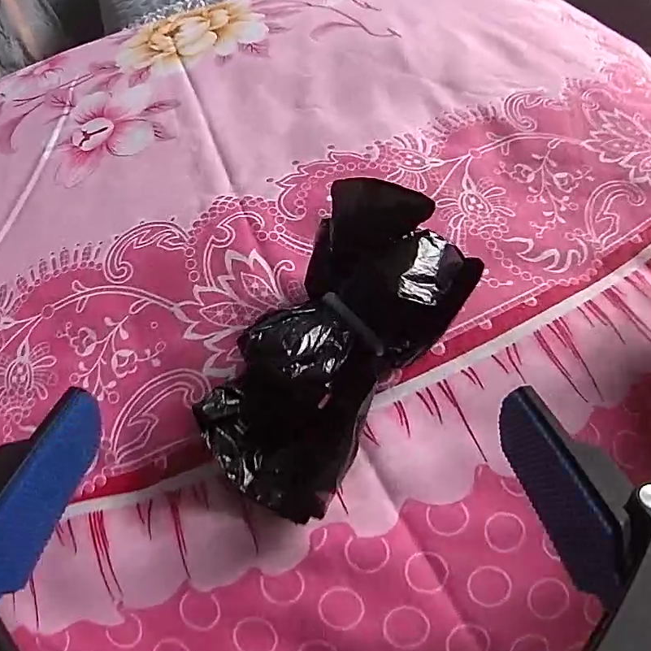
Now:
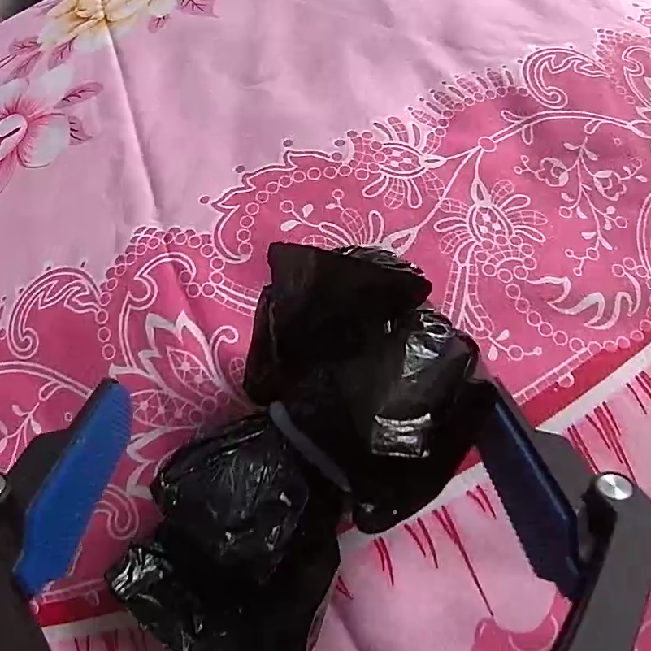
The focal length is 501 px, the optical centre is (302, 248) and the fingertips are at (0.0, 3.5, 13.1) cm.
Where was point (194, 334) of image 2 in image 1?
[262, 264]
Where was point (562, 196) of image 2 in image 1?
[528, 188]
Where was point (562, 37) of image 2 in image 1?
[536, 83]
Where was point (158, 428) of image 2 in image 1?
[230, 328]
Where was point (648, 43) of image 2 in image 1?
[604, 86]
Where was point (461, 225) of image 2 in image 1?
[454, 204]
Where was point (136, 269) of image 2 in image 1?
[218, 221]
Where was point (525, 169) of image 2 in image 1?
[502, 171]
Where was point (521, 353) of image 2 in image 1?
[497, 283]
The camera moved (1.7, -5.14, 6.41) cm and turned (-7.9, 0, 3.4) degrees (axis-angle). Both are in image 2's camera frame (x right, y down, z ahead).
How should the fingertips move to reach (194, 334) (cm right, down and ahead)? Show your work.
Match in image 1: (262, 264)
Lens distortion: small
With the camera's turn undone = (262, 264) rotated by (7.9, 0, -3.4) degrees = (261, 197)
Parallax in y = 197 - 334 = -137 px
Pixels from centre = 197 - 248 = -51 px
Depth = (focal length * move down - pixels from centre * move ahead) / parallax = (501 * (-5.14) - (-51) * 6.41) / (-137) = (-2575.14 - (-326.91)) / (-137) = -2248.23 / (-137) = 16.4 cm
Right of the camera = (x - centre x) * depth / focal length = (194 - 302) * 16.4 / 501 = -3.5 cm
Down from the camera = (y - centre y) * depth / focal length = (334 - 248) * 16.4 / 501 = 2.8 cm
From the fingertips = (right, down, depth) - fingertips = (-3.5, 2.8, 16.4) - (0.0, 3.5, 13.1) = (-3.5, -0.7, 3.3) cm
Is that point where the fingertips would close? no
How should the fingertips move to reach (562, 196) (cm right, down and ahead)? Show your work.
Match in image 1: (528, 188)
Lens distortion: large, but it mostly cancels out here
With the camera's turn undone = (528, 188) rotated by (7.9, 0, -3.4) degrees = (528, 102)
Parallax in y = 102 - 196 = -94 px
Pixels from centre = 102 - 248 = -146 px
Depth = (focal length * move down - pixels from centre * move ahead) / parallax = (501 * (-5.14) - (-146) * 6.41) / (-94) = (-2575.14 - (-935.86)) / (-94) = -1639.28 / (-94) = 17.4 cm
Right of the camera ≈ 10.0 cm
Down from the camera ≈ -2.0 cm
From the fingertips = (right, down, depth) - fingertips = (10.0, -2.0, 17.4) - (0.0, 3.5, 13.1) = (10.0, -5.5, 4.3) cm
Is that point where the fingertips would close? no
